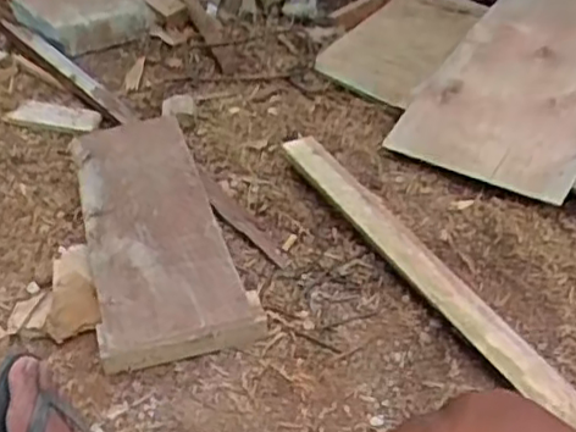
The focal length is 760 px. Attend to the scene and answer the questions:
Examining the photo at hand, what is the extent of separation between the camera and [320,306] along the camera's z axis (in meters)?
1.03

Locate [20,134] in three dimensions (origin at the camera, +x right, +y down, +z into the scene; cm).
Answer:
(-53.8, -16.3, 150.6)

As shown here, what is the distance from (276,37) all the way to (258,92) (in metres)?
0.37

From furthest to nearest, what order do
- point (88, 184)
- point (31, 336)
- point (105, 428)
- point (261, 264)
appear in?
point (88, 184) > point (261, 264) > point (31, 336) > point (105, 428)

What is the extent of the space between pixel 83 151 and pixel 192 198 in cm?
32.4

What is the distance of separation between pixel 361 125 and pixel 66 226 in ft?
1.99

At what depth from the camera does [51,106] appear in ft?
5.27

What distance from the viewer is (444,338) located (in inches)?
38.58

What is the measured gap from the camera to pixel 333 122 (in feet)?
5.09

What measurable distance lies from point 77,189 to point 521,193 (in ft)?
2.44

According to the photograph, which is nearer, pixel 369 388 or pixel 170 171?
pixel 369 388

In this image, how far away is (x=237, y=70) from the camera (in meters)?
1.86

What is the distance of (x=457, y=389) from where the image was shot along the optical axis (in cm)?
91.7

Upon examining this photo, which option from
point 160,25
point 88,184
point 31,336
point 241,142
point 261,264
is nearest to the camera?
point 31,336

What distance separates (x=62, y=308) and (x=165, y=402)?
0.21 m

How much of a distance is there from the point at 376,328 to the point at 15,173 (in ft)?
2.52

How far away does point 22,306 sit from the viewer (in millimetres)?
1055

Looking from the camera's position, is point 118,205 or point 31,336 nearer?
point 31,336

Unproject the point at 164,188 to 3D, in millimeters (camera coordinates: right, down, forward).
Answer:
(-203, -45, 1234)

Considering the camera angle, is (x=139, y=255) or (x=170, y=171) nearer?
(x=139, y=255)

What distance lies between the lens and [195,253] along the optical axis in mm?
1074

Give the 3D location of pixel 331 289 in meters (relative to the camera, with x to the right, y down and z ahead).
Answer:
(0.061, 0.104, 1.069)

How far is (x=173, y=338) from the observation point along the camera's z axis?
93.7 cm
